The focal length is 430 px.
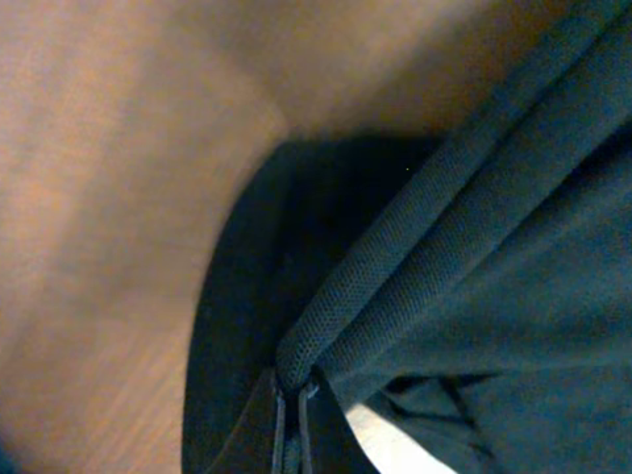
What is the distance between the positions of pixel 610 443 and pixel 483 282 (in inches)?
4.25

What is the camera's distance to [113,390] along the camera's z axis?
24.0cm

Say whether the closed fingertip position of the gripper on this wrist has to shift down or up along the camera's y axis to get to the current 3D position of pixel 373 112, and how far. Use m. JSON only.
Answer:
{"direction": "up", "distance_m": 0.091}

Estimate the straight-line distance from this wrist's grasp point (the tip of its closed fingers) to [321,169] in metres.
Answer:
0.128

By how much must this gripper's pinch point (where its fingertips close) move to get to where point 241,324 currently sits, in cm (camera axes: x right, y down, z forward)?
(-3.4, 1.2, 12.7)

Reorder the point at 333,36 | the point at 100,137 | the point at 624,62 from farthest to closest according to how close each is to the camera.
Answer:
the point at 100,137 → the point at 333,36 → the point at 624,62

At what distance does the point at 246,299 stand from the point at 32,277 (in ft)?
0.411

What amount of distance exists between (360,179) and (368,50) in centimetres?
5.8

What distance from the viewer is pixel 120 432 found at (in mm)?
245

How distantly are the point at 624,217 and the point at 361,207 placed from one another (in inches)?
4.47

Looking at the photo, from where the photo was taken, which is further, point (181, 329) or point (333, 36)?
point (181, 329)

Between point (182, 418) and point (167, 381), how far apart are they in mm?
23

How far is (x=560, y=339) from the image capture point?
0.663 feet

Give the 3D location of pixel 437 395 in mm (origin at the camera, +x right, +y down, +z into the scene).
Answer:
(60, 79, 214)

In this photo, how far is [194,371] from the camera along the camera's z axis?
9.12 inches

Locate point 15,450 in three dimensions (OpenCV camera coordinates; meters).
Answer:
(-0.187, 0.133, 0.255)

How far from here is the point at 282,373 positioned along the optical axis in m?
0.092

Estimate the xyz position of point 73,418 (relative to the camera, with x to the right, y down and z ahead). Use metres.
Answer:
(-0.145, 0.108, 0.247)

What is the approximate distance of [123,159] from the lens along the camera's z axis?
214mm

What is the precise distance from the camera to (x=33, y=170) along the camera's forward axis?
22.1 cm

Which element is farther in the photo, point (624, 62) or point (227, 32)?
point (227, 32)

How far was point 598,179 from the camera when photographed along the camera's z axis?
0.602ft

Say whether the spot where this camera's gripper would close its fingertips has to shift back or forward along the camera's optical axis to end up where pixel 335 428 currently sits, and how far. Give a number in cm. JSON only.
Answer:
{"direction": "back", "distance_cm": 2.9}

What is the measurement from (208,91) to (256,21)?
3.9 cm

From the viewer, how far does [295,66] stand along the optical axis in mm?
197

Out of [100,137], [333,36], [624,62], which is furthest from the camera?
[100,137]

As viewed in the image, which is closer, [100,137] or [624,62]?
[624,62]
